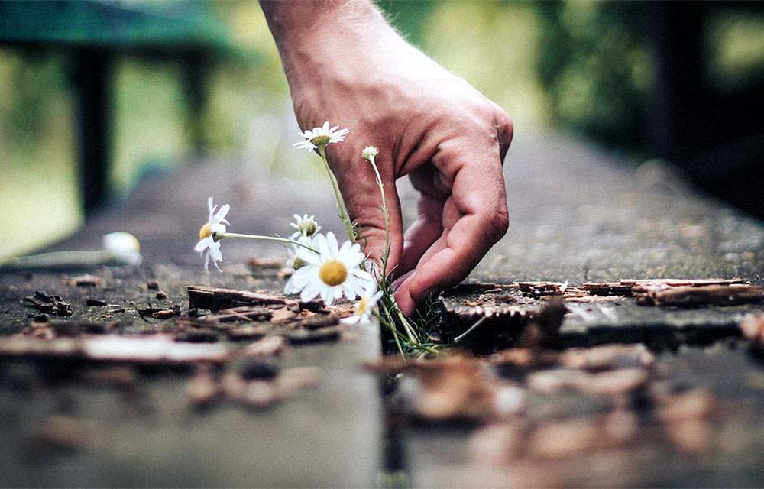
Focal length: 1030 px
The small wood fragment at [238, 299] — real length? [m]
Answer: Around 0.057 m.
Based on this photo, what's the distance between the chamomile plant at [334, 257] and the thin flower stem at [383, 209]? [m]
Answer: Around 0.045 m.
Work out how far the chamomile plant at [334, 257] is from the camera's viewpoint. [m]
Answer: Around 0.423 m.
